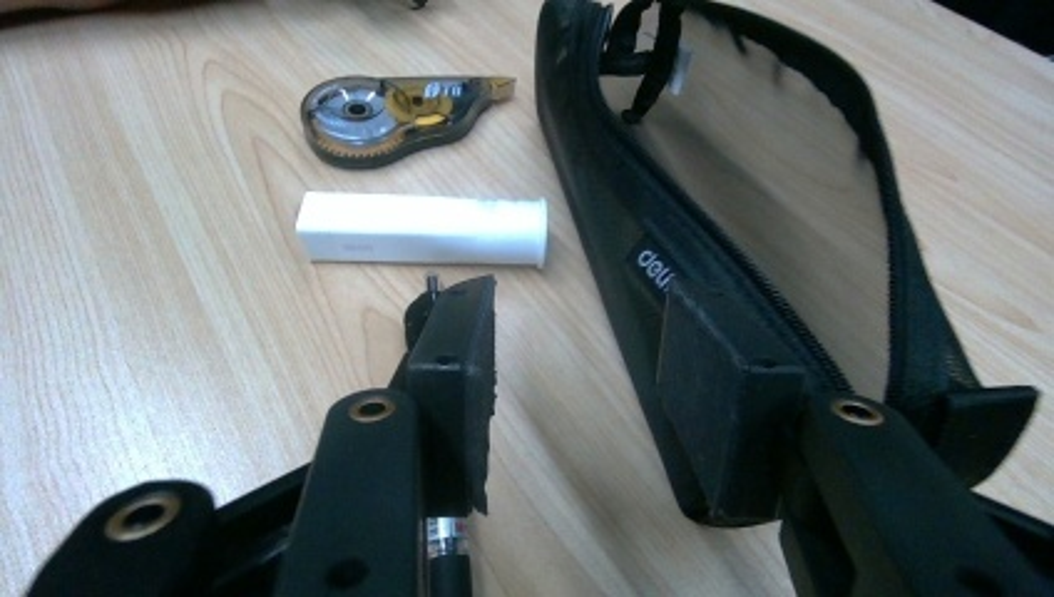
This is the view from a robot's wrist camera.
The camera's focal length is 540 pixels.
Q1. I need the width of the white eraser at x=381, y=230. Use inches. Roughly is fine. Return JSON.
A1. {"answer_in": 1}

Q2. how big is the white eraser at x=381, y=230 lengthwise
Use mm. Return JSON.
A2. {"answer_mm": 87}

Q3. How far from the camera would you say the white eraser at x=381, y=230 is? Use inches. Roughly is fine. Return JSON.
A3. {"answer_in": 8}

